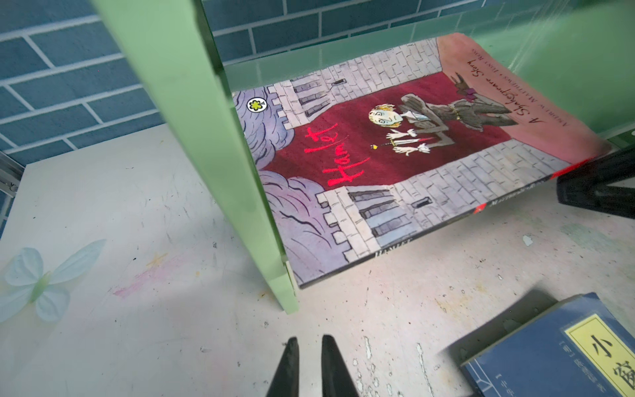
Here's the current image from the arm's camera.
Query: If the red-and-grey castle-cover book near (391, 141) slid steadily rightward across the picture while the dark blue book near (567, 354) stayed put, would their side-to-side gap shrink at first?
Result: Yes
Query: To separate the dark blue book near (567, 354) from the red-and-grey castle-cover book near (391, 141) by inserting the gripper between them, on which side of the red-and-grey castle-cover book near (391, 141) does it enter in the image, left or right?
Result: Right
